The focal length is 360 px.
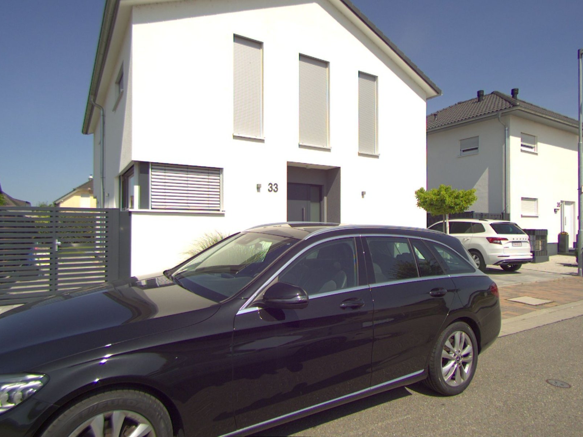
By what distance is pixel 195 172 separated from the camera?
7787 millimetres

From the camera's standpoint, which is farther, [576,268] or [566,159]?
[566,159]

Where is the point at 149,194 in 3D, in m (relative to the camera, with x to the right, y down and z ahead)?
(-2.94, -0.48, 7.31)

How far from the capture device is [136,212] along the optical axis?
7.03m

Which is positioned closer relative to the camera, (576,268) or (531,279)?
(531,279)

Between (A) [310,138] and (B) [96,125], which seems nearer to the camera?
(A) [310,138]

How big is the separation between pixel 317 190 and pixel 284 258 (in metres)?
8.21

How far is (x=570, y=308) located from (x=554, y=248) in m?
13.0

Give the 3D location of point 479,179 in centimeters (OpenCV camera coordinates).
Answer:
(819, -164, 1611)

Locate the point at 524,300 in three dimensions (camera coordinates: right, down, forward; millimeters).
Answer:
(4429, 1504, 7054)

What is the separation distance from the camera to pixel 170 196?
754 cm

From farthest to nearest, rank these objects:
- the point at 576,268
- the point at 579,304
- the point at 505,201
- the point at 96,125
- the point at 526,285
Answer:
the point at 505,201 > the point at 96,125 > the point at 576,268 > the point at 526,285 > the point at 579,304

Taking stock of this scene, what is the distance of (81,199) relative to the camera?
149 ft

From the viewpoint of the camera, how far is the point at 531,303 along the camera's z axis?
6.77m

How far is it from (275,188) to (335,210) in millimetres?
2049

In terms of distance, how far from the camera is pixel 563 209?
60.1 feet

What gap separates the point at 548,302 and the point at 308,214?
5.67 metres

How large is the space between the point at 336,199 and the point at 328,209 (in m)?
0.43

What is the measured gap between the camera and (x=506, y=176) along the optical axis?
15177 mm

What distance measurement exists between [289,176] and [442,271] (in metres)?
6.70

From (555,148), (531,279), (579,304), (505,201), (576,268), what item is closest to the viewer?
(579,304)

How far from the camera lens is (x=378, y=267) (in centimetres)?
323

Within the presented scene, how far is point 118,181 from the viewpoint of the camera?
9.51 meters
